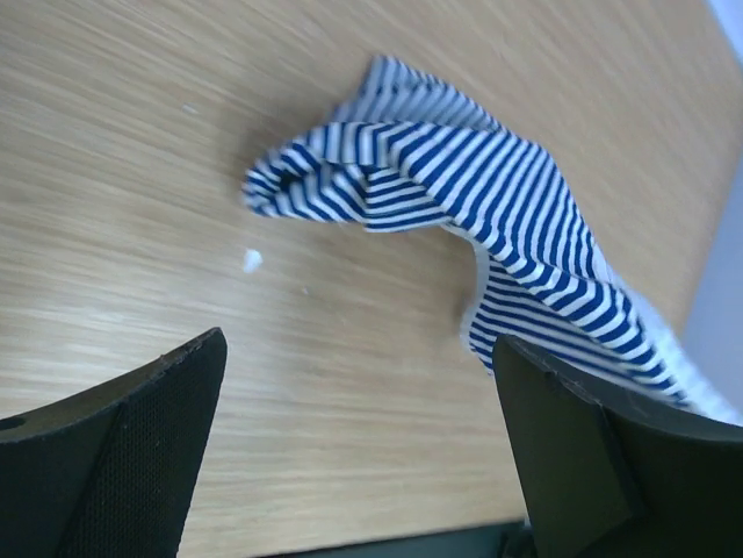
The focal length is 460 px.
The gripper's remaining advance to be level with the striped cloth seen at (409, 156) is 5.3 inches.
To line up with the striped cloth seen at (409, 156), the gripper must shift right.
